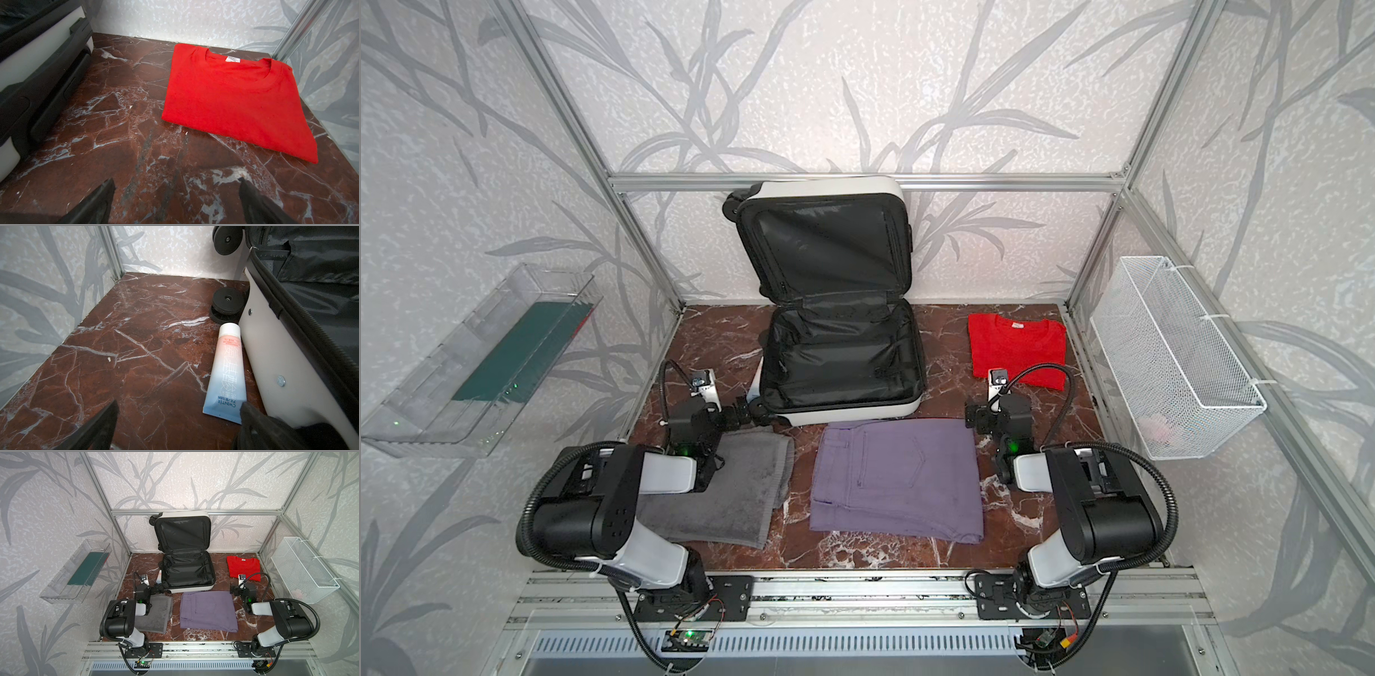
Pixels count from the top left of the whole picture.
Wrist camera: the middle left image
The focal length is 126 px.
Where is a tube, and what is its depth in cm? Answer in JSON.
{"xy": [227, 369], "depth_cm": 16.9}
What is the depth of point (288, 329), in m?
0.110
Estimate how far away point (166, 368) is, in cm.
19.3
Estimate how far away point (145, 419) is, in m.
0.151
